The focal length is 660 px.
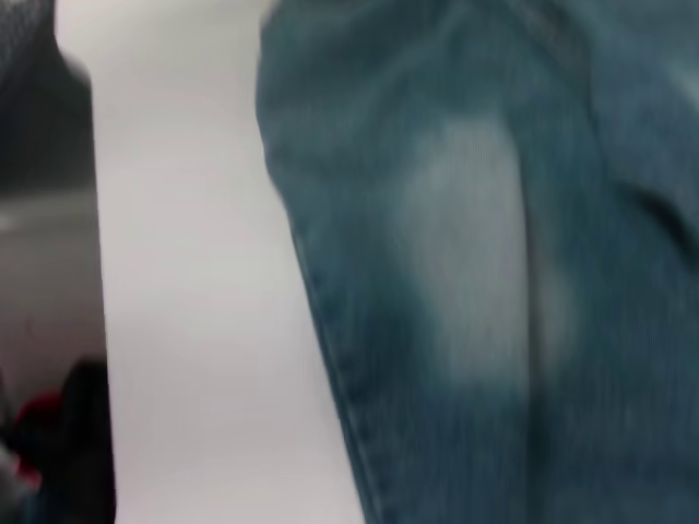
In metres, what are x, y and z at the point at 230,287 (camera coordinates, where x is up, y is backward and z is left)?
(-0.012, -0.337, 0.064)

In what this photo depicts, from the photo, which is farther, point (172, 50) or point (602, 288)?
point (172, 50)

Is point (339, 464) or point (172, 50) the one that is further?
point (172, 50)

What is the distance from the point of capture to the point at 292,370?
30.4 centimetres

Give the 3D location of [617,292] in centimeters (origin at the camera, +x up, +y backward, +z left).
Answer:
(-1.4, -32.2, -12.6)

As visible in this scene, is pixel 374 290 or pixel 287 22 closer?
pixel 374 290

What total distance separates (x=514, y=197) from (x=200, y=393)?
0.635 ft

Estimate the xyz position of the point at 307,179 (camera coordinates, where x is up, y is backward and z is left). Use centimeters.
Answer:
(4.9, -38.2, 2.9)

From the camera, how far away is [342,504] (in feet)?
0.872

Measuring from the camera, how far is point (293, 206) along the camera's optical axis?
370 mm

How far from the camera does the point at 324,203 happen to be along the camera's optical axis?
14.57 inches

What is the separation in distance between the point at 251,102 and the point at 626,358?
0.897 feet

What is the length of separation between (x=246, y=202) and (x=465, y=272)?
131mm

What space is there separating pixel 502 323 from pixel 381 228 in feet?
0.276

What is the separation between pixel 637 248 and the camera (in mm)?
337

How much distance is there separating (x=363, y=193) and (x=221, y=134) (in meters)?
0.106

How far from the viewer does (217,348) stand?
31.5 centimetres

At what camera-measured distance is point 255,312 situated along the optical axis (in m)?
0.326

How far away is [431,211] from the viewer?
0.360 meters

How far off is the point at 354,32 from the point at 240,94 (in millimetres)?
93

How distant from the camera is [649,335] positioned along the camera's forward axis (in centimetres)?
30.7
